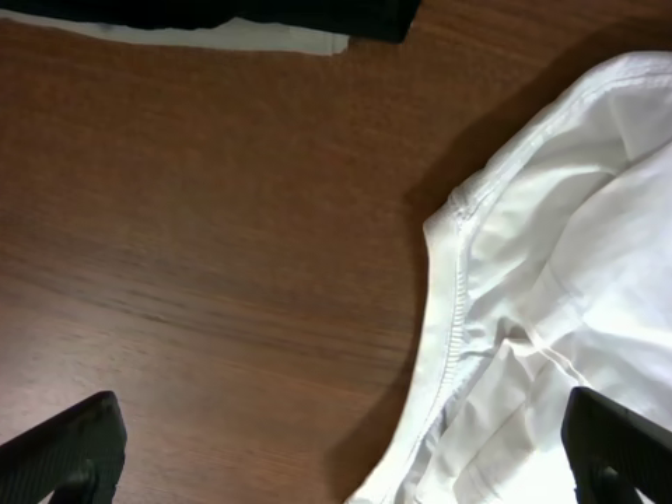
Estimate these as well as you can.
Query: What's the camera depth reading for pixel (279, 45)? Round it.
Result: Approximately 0.20 m
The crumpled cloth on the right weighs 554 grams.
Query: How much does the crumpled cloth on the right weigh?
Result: It weighs 554 grams.
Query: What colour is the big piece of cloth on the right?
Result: White.
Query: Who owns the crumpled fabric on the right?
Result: I can't tell from the photo who owns it.
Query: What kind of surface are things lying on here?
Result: They are lying on a brown surface with a wood grain.
Query: Farther one, pixel (324, 41) or pixel (256, 322)?
Result: Pixel (256, 322)
Query: Along the viewing direction, how far away is pixel (310, 177)? Round it.
Result: Approximately 0.22 m
Query: How far away does the spot at (626, 252) sit from the point where this was shot? Round it.
Result: Approximately 0.21 m
